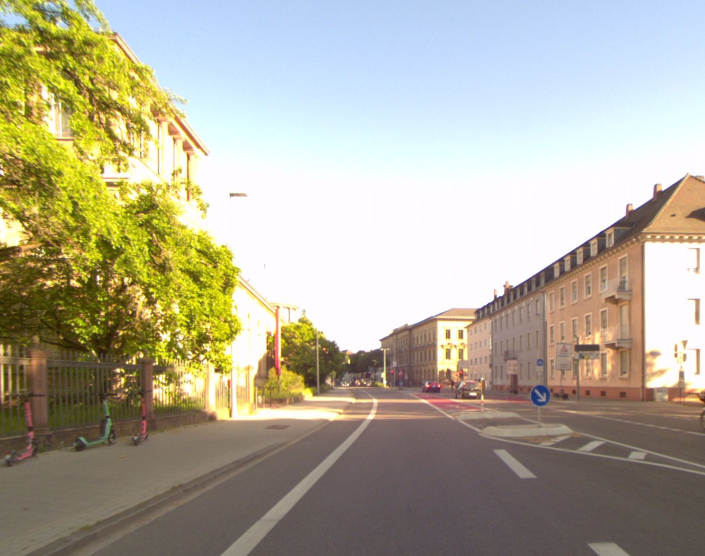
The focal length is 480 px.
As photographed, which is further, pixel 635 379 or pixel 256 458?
pixel 635 379

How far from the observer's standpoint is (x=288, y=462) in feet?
32.0

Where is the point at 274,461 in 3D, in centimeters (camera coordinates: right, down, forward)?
(-166, 391, 998)

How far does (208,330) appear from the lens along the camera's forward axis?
60.7ft

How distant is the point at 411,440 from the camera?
12.4 meters

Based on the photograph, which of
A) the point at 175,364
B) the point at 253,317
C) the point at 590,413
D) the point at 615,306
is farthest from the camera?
the point at 253,317

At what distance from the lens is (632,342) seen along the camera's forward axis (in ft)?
104

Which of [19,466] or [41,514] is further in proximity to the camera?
[19,466]

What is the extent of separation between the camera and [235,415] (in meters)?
18.1

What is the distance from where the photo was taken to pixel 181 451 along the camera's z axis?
35.4 feet

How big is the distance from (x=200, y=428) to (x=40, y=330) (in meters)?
7.02

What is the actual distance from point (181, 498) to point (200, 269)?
973 cm

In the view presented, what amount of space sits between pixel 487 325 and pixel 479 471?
7009 centimetres

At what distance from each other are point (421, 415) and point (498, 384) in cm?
5049

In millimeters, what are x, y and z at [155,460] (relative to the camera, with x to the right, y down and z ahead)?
(-3870, 3628, 9501)

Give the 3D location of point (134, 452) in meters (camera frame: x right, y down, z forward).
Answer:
(-4.73, 3.82, 10.53)

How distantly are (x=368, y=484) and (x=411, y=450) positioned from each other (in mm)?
3525

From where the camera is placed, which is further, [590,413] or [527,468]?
[590,413]

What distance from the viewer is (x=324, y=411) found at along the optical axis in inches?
901

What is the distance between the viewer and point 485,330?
75093 mm

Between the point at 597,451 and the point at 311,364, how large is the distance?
4571cm

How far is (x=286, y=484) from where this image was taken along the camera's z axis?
7.73 metres

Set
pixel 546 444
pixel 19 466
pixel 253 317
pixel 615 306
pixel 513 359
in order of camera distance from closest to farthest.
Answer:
pixel 19 466 → pixel 546 444 → pixel 615 306 → pixel 253 317 → pixel 513 359
